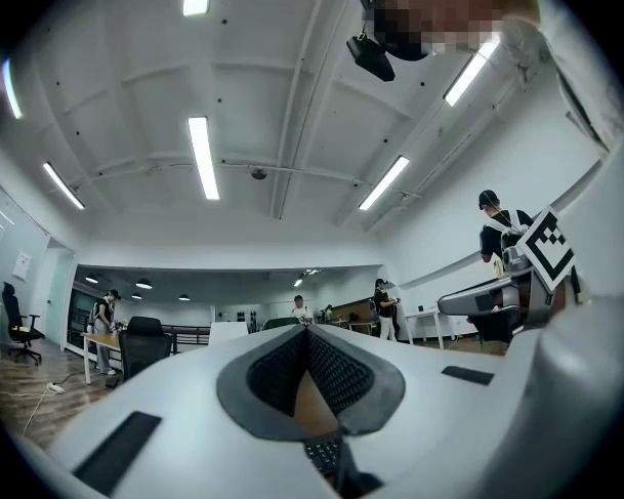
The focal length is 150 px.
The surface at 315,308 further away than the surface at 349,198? Yes.
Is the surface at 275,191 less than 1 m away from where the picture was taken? No.
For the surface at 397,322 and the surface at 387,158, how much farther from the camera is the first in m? 1.25 m.
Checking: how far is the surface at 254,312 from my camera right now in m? 5.15 m.
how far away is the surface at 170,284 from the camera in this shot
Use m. 4.45 m.
